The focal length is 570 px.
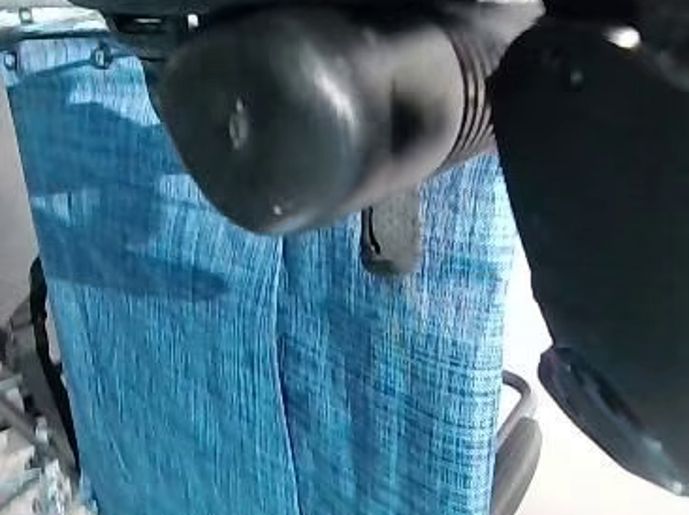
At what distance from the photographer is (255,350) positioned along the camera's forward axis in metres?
0.237

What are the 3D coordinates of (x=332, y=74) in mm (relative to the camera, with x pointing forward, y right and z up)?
(65, -1, 22)

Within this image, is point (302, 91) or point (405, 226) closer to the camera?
point (302, 91)

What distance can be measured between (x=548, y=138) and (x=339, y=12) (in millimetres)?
29

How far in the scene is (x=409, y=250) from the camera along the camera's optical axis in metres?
0.170

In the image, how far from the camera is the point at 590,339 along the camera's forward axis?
0.073m

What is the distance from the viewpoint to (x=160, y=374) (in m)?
0.286

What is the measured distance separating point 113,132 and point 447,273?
0.174 m

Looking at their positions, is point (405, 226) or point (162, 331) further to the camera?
point (162, 331)

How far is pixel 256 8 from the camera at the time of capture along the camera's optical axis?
0.065 metres

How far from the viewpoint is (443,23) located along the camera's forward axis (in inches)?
3.09

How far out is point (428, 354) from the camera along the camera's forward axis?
0.590 ft

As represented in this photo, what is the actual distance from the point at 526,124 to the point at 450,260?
3.75 inches

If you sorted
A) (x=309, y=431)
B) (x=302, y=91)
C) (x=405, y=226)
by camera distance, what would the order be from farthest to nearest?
1. (x=309, y=431)
2. (x=405, y=226)
3. (x=302, y=91)

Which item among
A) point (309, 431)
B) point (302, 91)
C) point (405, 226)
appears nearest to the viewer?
point (302, 91)

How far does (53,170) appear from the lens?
0.968 ft

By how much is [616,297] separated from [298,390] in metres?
0.175

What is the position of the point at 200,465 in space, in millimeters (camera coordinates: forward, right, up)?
(282, -70, -100)

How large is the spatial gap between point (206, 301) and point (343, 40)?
197mm

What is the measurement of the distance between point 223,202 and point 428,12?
0.039 metres

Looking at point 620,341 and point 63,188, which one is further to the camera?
point 63,188

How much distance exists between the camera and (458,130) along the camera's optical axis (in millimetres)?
87

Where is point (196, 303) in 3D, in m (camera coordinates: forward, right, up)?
(0.252, -0.066, -0.020)
